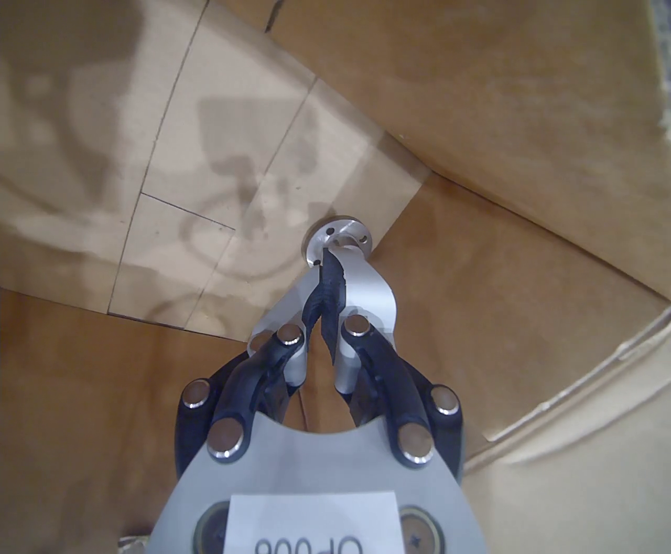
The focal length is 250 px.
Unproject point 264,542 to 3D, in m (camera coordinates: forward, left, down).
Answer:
(0.041, 0.011, 0.049)

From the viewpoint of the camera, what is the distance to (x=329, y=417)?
19.2 cm

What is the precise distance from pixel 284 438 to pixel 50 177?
21.3cm

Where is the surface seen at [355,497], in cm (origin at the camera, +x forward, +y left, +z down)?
(4.7, -0.6, 4.5)

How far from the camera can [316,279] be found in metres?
0.121

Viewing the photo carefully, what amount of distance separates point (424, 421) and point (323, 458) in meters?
0.026

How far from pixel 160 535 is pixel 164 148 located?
18.6cm

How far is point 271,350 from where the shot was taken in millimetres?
82

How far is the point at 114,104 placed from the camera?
0.139m

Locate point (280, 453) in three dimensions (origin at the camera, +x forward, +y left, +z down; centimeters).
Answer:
(5.5, 1.0, 4.2)

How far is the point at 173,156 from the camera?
16.1 centimetres

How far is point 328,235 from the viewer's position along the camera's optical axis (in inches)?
8.20

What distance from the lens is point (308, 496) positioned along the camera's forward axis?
0.156 feet

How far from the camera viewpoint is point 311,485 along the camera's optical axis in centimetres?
5.0

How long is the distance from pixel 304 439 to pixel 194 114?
182 mm

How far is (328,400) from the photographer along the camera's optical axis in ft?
0.652
